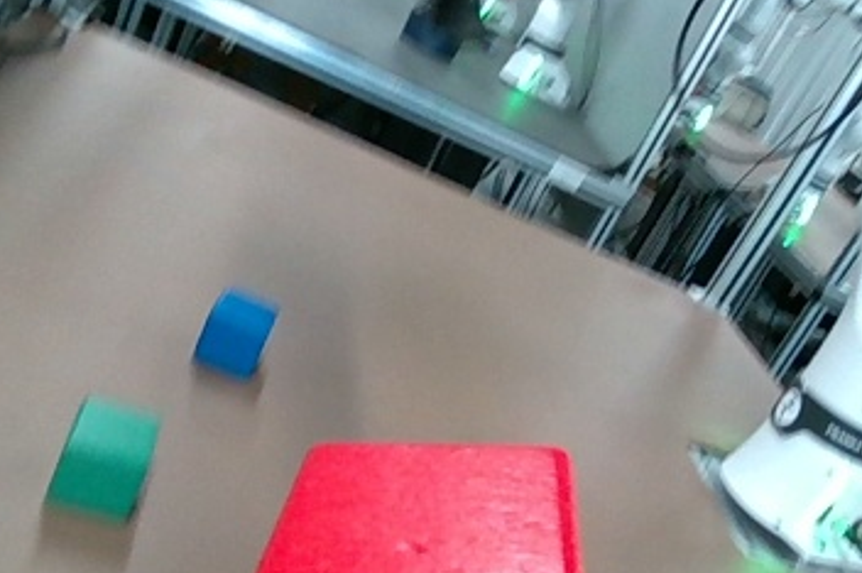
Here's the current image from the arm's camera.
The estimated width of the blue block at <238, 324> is 5 centimeters.
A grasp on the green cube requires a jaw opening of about 5 centimeters.
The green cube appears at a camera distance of 58 centimeters.
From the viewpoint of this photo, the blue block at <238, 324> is 78 centimeters away.
